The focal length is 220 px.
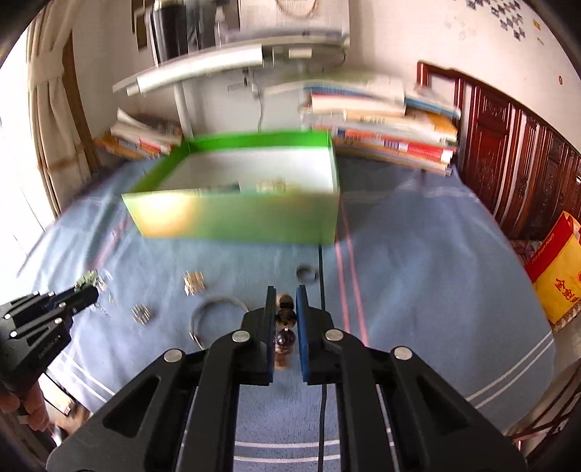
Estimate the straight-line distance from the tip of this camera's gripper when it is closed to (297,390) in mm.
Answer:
83

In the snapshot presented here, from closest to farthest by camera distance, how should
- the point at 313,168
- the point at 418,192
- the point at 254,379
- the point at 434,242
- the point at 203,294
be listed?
the point at 254,379 → the point at 203,294 → the point at 434,242 → the point at 418,192 → the point at 313,168

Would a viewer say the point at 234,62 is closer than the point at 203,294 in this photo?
No

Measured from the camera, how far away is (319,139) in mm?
352

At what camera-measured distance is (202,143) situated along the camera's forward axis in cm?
37.4

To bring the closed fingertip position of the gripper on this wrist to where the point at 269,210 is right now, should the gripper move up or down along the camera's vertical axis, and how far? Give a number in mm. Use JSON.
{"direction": "up", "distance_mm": 62}

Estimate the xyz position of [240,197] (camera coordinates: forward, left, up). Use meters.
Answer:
(0.216, 0.046, 0.038)

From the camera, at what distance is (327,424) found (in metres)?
0.119

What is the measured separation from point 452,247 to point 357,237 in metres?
0.135

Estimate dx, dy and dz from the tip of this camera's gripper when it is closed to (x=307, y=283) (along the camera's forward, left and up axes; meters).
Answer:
(0.087, -0.019, -0.010)

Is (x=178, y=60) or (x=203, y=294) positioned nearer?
(x=203, y=294)

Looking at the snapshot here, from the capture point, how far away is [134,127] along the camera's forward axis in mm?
446

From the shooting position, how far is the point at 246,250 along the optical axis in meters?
0.254

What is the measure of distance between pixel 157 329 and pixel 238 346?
166 mm

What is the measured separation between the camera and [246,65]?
0.266 meters

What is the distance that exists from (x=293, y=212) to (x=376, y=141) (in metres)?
0.272

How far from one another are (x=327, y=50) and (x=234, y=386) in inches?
15.74

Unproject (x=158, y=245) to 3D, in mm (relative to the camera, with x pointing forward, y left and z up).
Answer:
(268, 175, -13)

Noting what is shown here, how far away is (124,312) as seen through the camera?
0.628ft

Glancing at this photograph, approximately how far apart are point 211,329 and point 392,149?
0.421 metres

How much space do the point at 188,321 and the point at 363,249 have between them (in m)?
0.199

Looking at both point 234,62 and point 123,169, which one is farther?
point 123,169

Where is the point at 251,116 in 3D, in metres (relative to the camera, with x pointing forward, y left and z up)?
(0.579, 0.104, 0.347)

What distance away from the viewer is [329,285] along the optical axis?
21.3cm

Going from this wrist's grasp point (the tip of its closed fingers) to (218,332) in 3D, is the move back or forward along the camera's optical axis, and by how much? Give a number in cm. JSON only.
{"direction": "forward", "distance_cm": 5.2}

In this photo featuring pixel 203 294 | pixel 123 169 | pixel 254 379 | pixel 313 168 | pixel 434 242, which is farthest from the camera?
pixel 123 169

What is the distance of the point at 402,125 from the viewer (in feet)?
1.055
